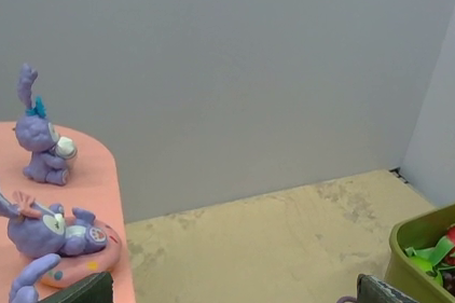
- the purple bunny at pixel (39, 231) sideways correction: 12cm left
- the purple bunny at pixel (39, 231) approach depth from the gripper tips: 7cm
